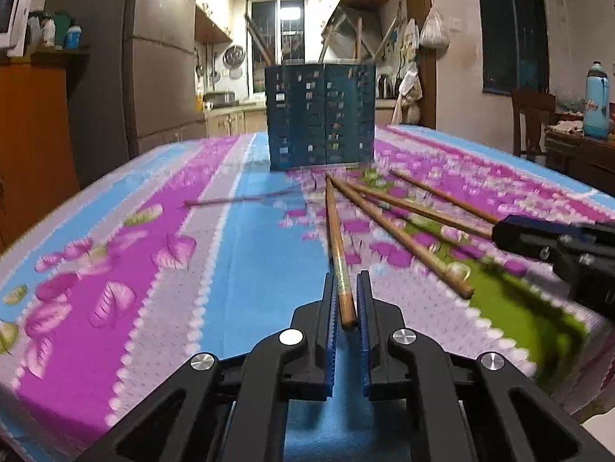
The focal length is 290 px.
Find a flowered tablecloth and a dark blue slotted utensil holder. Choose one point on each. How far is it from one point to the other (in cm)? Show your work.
Flowered tablecloth: at (112, 260), depth ≈ 16.4 cm
Dark blue slotted utensil holder: at (321, 117), depth ≈ 35.3 cm
Offset in the image plane ≈ 21.1 cm
Depth offset = 35.3 - 16.4 = 18.9 cm
Total distance = √(offset in the image plane² + depth offset²) = √(21.1² + 18.9²) = 28.3 cm
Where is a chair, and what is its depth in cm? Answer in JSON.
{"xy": [532, 119], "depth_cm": 169.3}
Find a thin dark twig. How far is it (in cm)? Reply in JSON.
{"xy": [238, 199], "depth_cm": 27.8}
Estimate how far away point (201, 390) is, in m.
0.05
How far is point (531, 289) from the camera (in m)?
0.14
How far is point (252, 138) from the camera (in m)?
0.68
